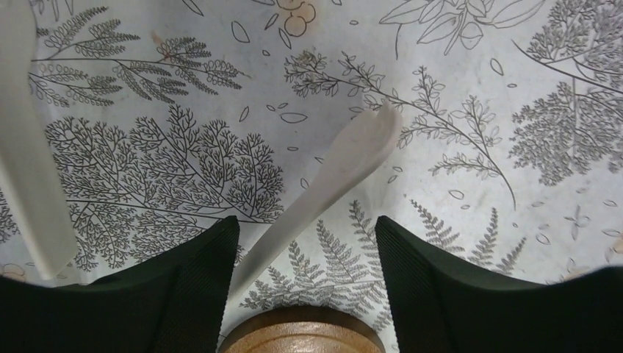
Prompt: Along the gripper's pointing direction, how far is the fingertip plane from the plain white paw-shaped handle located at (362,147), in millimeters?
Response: ~21 millimeters

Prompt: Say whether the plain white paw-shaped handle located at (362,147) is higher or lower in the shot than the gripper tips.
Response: higher

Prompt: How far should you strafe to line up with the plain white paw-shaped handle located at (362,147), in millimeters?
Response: 24 millimeters to the right

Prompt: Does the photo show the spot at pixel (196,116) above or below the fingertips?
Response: above

